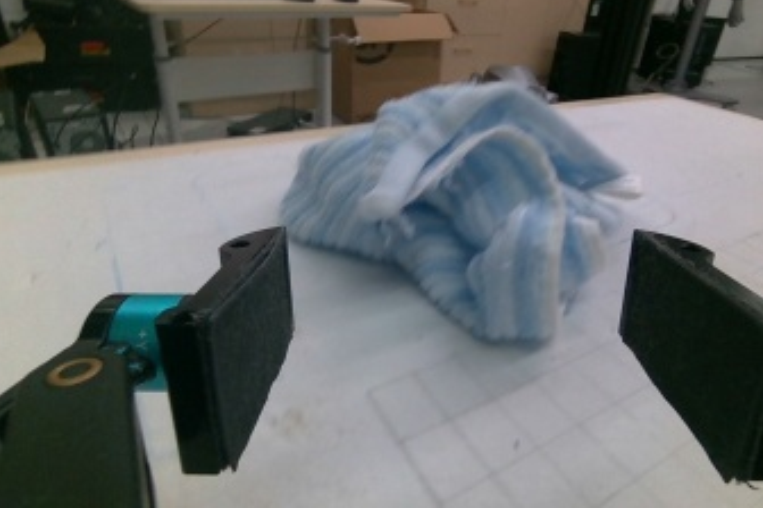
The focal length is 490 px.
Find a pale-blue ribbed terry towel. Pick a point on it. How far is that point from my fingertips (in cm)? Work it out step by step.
Where the fingertips would meet: pixel (453, 263), depth ≈ 11.2 cm
Pale-blue ribbed terry towel: pixel (457, 189), depth ≈ 21.3 cm
Ahead = object depth − fingertip depth = 21.3 − 11.2 = 10.1 cm
Right of the fingertips ≈ 1.1 cm
Down from the fingertips ≈ -2.6 cm
Distance = √(ahead² + right² + down²) = √(10.1² + 1.1² + (-2.6)²) = 10.5 cm
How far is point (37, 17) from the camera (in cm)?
202.0
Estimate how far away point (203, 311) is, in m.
0.066
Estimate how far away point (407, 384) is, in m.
0.181
